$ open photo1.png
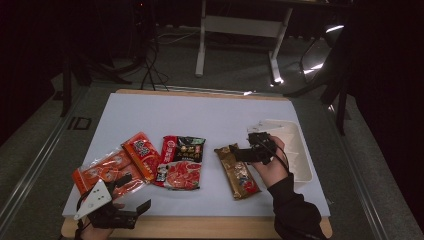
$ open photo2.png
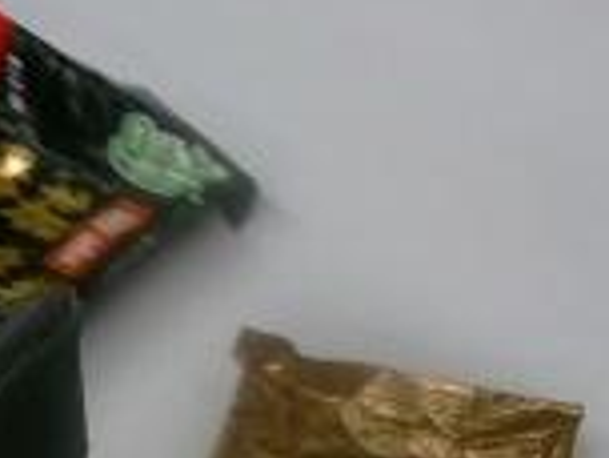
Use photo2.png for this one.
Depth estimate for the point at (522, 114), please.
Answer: The camera is 31.3 centimeters from the point at (522, 114).
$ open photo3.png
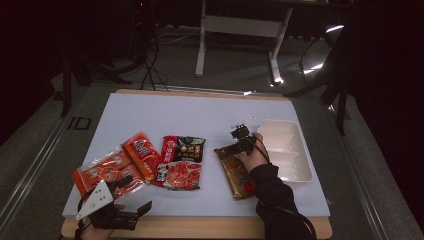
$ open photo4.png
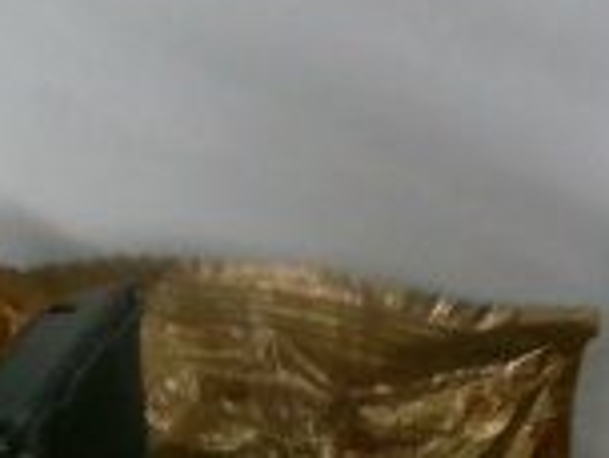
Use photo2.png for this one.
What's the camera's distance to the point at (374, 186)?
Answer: Depth: 29.5 centimeters.
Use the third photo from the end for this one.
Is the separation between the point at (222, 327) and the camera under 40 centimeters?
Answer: yes
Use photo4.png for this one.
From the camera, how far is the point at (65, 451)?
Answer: Looks like 6.9 centimeters.
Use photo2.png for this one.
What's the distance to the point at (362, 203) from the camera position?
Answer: I'd estimate 29.0 centimeters.
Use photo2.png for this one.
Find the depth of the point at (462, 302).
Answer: That's 26.6 centimeters.
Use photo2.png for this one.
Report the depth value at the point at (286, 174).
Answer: I'd estimate 29.9 centimeters.
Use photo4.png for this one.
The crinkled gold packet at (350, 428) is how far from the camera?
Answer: Looks like 10.3 centimeters.
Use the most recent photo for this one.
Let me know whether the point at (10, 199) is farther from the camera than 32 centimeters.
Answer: no
